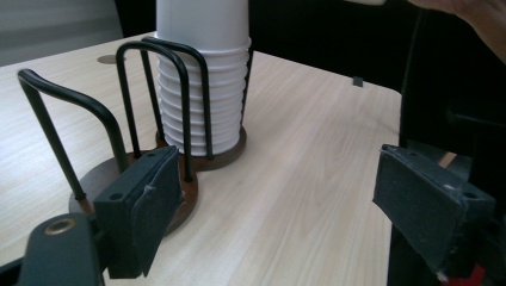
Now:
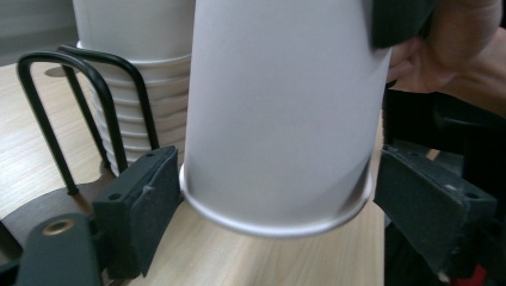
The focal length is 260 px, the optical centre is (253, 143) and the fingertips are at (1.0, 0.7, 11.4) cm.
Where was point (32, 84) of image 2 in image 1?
[123, 68]
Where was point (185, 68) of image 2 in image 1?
[240, 58]
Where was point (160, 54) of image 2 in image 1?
[224, 45]
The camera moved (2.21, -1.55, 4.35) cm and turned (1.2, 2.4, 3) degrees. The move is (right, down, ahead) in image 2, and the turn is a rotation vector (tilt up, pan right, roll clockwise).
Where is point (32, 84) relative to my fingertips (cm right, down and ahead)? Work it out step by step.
Match in image 1: (123, 68)
Lens distortion: small
Without the rotation = (123, 68) rotated by (-1.2, -2.4, -3) degrees = (106, 80)
Disparity in x = 106 - 32 = 74 px
Pixels from centre = 106 - 253 = -147 px
Depth = (focal length * move right - pixels from centre * move ahead) / disparity = (260 * 2.21 - (-147) * 4.35) / 74 = (574.6 - (-639.45)) / 74 = 1214.05 / 74 = 16.4 cm
Right of the camera: about -14.1 cm
Down from the camera: about -3.8 cm
Offset = (right, down, depth) - fingertips = (-14.1, -3.8, 16.4) - (1.0, 0.7, 11.4) = (-15.1, -4.5, 5.0) cm
If I closed now, would that point be between the fingertips? no
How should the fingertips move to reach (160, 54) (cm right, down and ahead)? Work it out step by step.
Match in image 1: (224, 45)
Lens distortion: small
Without the rotation = (224, 45) rotated by (-1.2, -2.4, -3) degrees = (208, 53)
Disparity in x = 208 - 160 = 48 px
Pixels from centre = 208 - 253 = -45 px
Depth = (focal length * move right - pixels from centre * move ahead) / disparity = (260 * 2.21 - (-45) * 4.35) / 48 = (574.6 - (-195.75)) / 48 = 770.35 / 48 = 16.0 cm
Right of the camera = (x - centre x) * depth / focal length = (160 - 253) * 16.0 / 260 = -5.7 cm
Down from the camera = (y - centre y) * depth / focal length = (54 - 143) * 16.0 / 260 = -5.5 cm
Offset = (right, down, depth) - fingertips = (-5.7, -5.5, 16.0) - (1.0, 0.7, 11.4) = (-6.7, -6.2, 4.6) cm
If I closed now, would that point be between the fingertips? no
